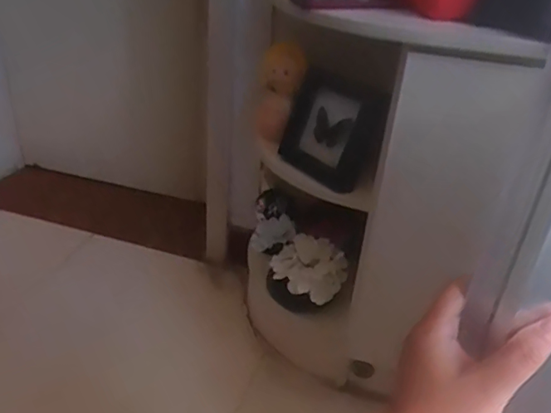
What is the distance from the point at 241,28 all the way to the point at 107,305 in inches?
32.30

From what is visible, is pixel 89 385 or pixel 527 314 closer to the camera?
pixel 527 314

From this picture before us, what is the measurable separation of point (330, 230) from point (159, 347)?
67.5 centimetres

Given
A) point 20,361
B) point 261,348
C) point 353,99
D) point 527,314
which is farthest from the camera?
point 20,361

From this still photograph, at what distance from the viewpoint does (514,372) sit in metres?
0.300

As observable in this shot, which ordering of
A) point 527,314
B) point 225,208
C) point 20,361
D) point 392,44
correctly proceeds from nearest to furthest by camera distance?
1. point 527,314
2. point 392,44
3. point 225,208
4. point 20,361

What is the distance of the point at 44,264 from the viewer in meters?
1.385

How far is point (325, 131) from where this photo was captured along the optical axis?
3.116 ft

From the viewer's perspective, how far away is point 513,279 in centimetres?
30.5

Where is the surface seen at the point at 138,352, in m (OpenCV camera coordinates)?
(-0.387, 0.415, 1.491)

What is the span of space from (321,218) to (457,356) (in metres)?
0.799

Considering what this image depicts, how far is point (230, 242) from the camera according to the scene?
1.361 meters

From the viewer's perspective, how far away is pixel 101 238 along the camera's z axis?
4.704 ft

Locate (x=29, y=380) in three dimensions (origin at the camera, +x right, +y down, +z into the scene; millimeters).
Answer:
(-684, 484, 1443)

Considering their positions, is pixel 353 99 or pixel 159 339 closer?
pixel 353 99

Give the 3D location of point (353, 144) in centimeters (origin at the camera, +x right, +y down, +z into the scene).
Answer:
(12.7, -10.2, 89.3)

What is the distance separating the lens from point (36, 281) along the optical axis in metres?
1.381

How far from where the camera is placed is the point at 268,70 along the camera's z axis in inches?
39.17

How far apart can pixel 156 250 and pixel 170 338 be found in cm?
28.9

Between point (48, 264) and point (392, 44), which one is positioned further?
point (48, 264)

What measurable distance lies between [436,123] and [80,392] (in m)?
1.233

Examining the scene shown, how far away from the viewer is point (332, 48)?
0.888 meters

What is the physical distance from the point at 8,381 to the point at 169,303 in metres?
0.501
